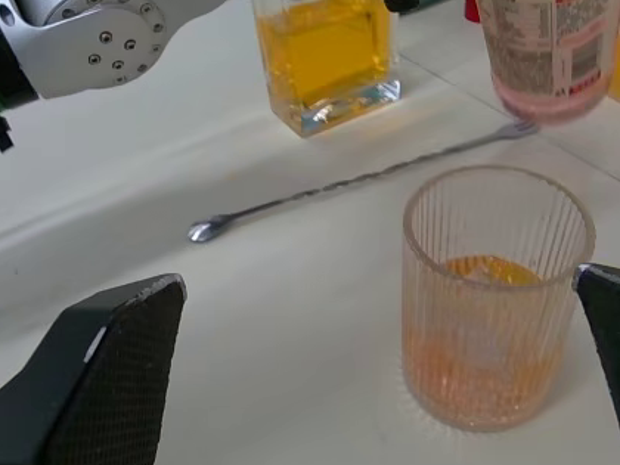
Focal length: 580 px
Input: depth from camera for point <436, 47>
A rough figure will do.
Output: 51 cm.
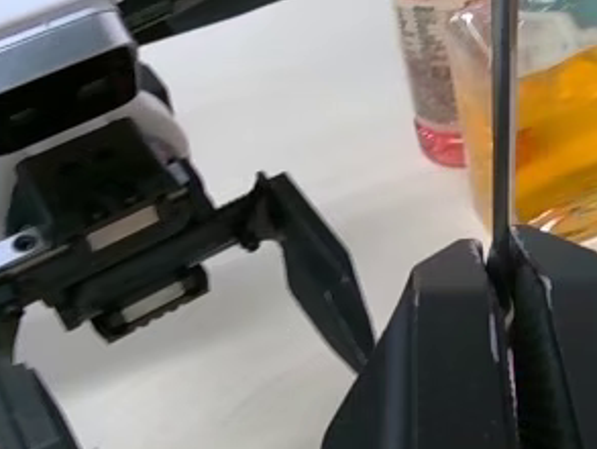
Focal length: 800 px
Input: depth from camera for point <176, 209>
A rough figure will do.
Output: 24 cm.
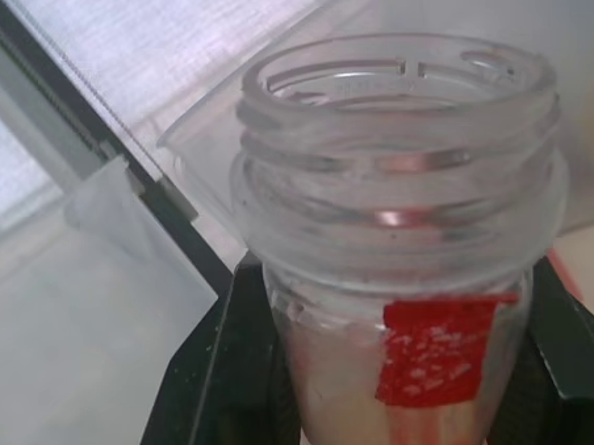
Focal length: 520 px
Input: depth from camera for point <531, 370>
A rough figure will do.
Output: 6 cm.
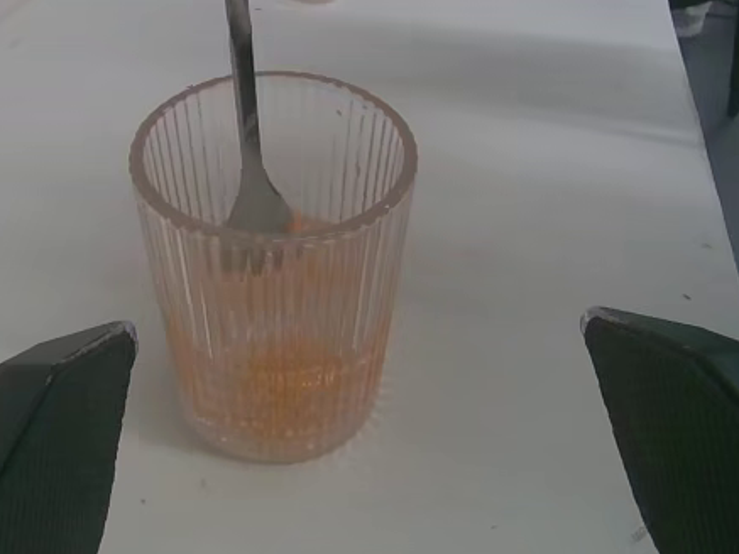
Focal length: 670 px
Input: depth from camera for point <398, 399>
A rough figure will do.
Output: 22 cm.
